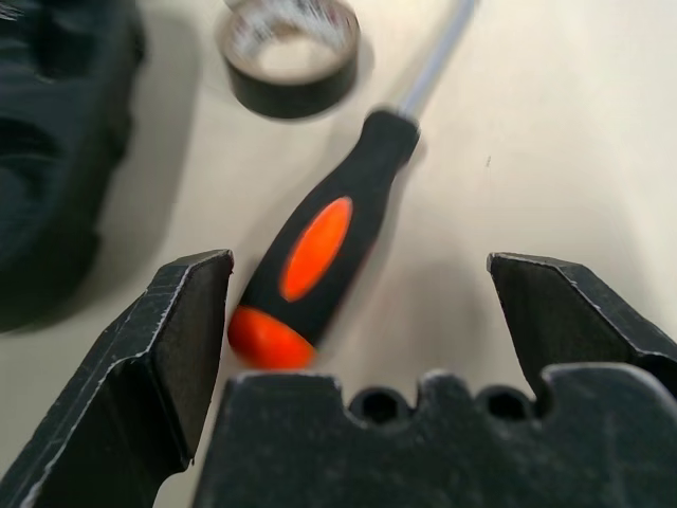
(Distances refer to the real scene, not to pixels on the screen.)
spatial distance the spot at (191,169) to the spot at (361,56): 7.6 cm
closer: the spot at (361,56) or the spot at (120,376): the spot at (120,376)
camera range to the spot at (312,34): 15.2 cm
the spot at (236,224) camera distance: 12.4 cm
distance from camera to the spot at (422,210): 12.8 cm
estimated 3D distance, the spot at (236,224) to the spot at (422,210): 5.6 cm
